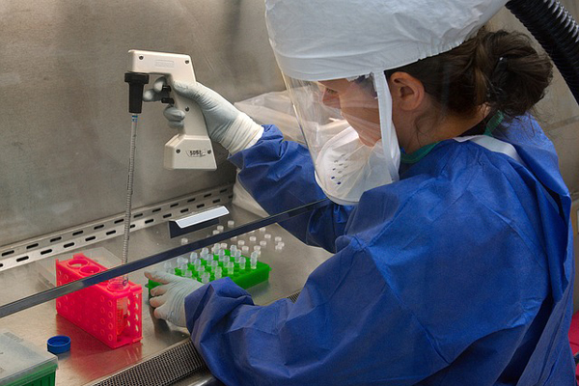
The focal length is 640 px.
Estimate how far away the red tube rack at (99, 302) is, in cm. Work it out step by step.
Endpoints: (55, 279), (142, 325)
Actual span ≈ 21.6 cm
Apparent span = sqrt((142 - 55)^2 + (325 - 279)^2) = 98 px
Distance from the camera = focal length * actual span / apparent span = 640 * 21.6 / 98 = 141.1 cm
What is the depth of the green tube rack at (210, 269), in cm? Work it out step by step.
Endpoints: (168, 262), (269, 278)
Actual span ≈ 27.1 cm
Apparent span = sqrt((269 - 168)^2 + (278 - 262)^2) = 102 px
Distance from the camera = focal length * actual span / apparent span = 640 * 27.1 / 102 = 170.0 cm
